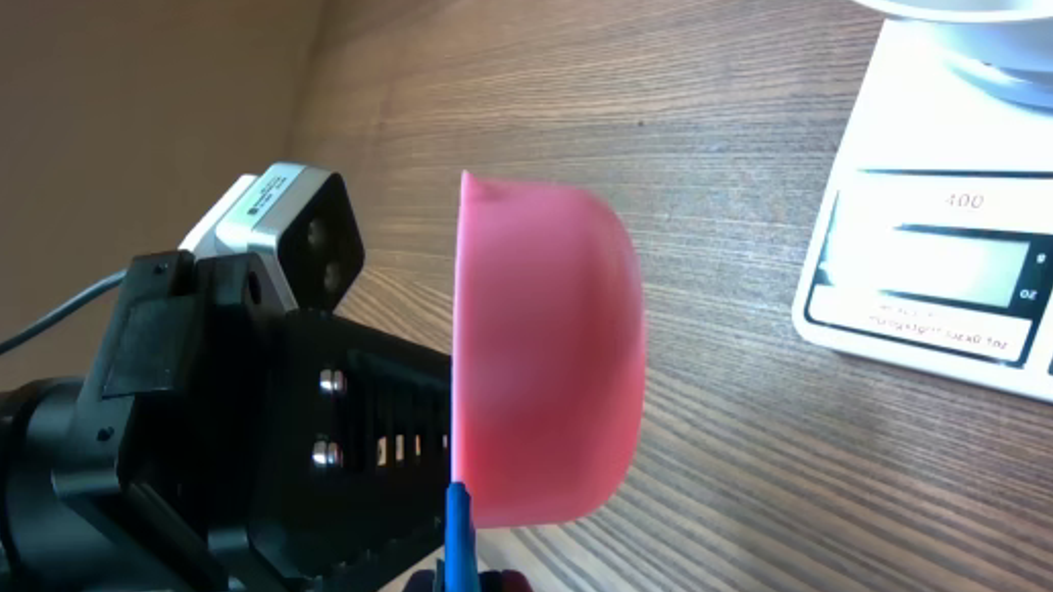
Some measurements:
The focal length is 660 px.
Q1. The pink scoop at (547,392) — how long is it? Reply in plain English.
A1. Probably 6.4 centimetres.

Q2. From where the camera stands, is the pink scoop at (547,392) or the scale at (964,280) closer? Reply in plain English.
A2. Should be the pink scoop.

